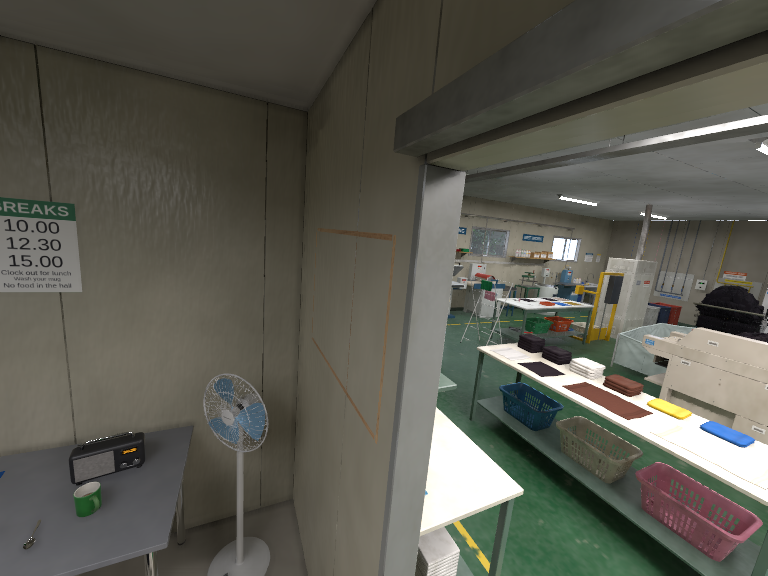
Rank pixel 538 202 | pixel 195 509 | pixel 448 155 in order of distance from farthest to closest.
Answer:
pixel 538 202 → pixel 195 509 → pixel 448 155

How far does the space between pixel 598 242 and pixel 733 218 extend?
319.0 centimetres

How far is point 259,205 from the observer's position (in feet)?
5.722

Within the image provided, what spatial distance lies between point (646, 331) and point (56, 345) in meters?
7.645

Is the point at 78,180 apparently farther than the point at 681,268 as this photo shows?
No

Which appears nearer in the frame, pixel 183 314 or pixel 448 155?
pixel 448 155

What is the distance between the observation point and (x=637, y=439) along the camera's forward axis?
3290 mm

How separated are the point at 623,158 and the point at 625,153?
4.535 feet

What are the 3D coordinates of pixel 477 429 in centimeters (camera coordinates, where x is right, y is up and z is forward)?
(98.9, -149.7, 322.0)

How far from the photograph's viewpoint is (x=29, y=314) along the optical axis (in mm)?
1426

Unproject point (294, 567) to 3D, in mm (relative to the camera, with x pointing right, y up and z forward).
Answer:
(-520, -1623, 1768)

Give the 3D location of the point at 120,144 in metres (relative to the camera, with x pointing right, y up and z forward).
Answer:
(-1.250, 0.681, 1.444)

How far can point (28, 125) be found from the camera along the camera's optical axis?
51.51 inches

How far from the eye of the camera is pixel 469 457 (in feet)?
5.165

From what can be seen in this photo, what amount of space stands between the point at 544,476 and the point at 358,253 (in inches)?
110.70

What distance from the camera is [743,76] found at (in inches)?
9.88

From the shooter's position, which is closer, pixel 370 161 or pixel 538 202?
pixel 370 161

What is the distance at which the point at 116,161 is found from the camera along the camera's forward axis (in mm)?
1450

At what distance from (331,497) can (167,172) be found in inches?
68.13

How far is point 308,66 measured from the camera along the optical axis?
1262 millimetres

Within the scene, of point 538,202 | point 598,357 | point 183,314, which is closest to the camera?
point 183,314

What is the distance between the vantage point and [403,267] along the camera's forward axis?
73.2 cm

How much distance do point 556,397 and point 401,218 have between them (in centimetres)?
433.5
